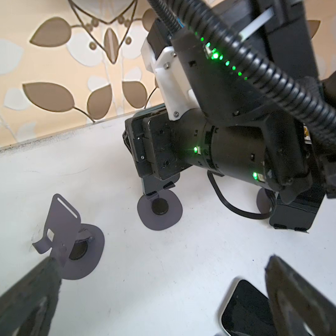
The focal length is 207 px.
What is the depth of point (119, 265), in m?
0.33
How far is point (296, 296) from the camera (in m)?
0.07
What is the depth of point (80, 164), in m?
0.47
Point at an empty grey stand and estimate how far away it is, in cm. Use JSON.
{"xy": [63, 222], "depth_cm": 27.3}
